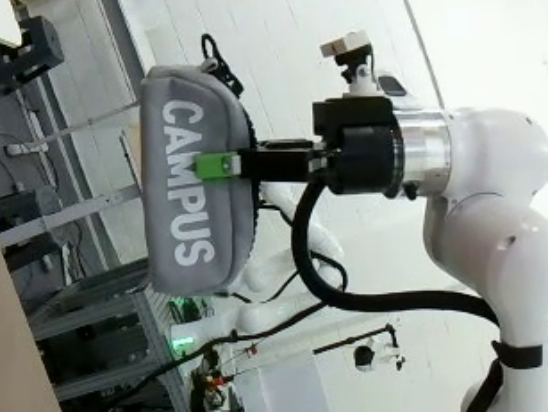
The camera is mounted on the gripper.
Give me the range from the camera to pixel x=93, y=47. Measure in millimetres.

Roughly 4003 millimetres from the viewpoint.

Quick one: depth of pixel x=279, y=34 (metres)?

4.017 metres, roughly.

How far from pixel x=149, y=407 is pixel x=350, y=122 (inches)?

About 96.1 inches.

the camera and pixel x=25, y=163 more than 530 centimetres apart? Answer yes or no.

no

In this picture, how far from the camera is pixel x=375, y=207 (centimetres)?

Maybe 413.9 centimetres.

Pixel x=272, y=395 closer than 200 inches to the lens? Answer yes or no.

yes

